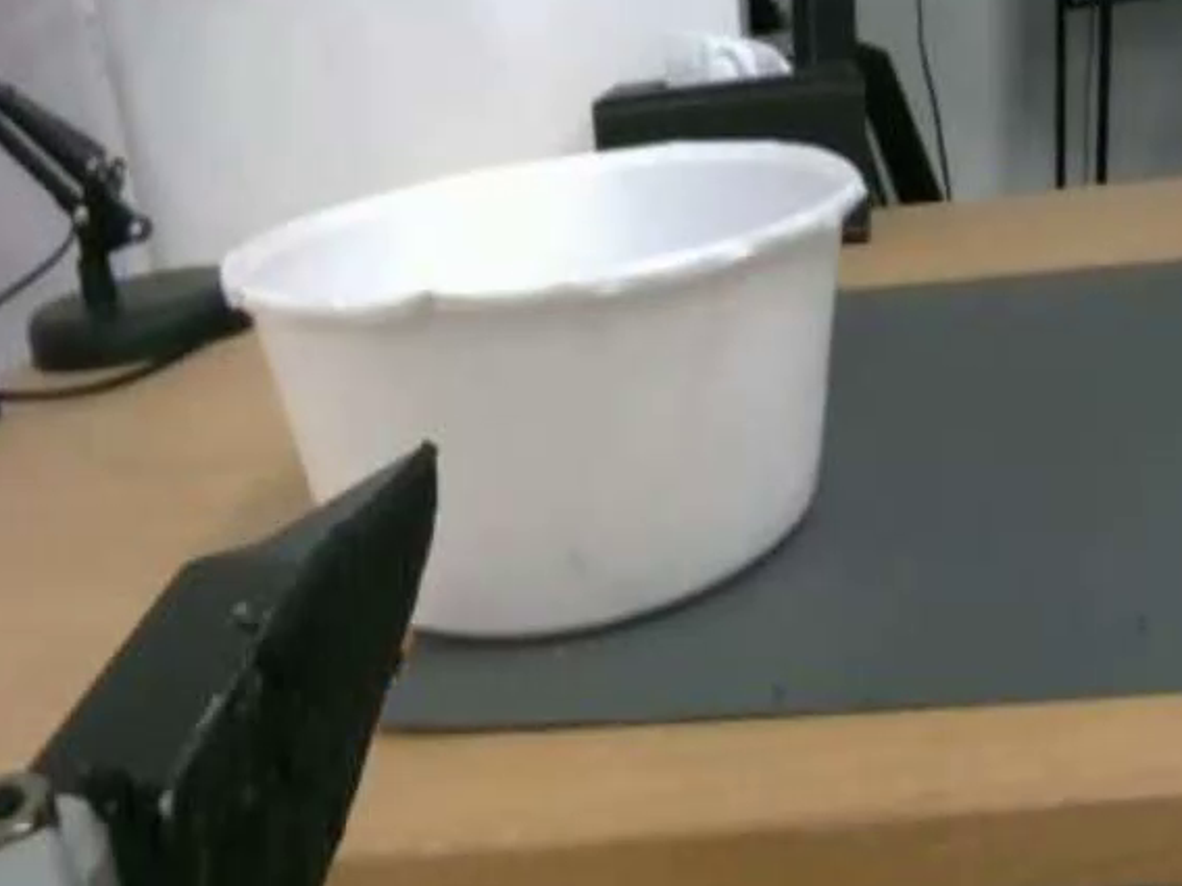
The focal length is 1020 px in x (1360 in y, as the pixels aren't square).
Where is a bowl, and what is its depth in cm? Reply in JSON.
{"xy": [559, 370], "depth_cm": 29.5}
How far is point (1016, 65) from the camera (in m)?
2.91
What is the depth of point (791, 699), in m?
0.30
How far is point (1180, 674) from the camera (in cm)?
29.3
